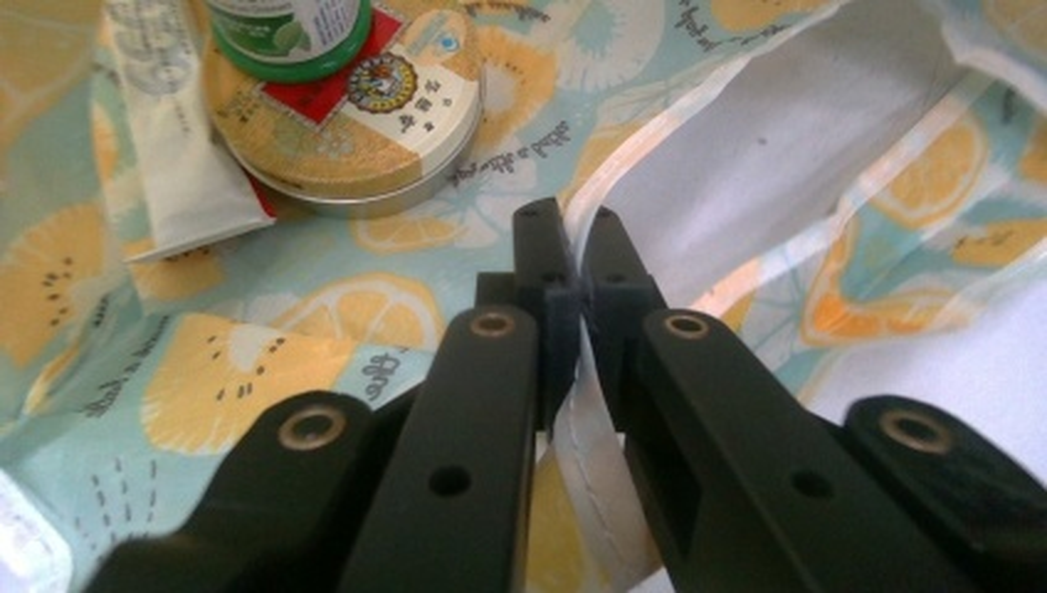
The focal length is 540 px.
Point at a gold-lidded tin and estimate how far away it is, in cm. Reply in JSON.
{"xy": [359, 117], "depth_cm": 13.2}
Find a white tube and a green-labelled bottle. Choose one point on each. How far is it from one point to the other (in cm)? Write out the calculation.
White tube: at (166, 137), depth ≈ 13.6 cm
Green-labelled bottle: at (290, 33), depth ≈ 11.8 cm
Gap across the image ≈ 4.3 cm
Depth gap = 13.6 − 11.8 = 1.8 cm
Distance = √(gap across the image² + depth gap²) = √(4.3² + 1.8²) = 4.7 cm
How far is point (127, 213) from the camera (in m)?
0.142
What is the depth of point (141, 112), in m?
0.138
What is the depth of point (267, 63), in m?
0.127
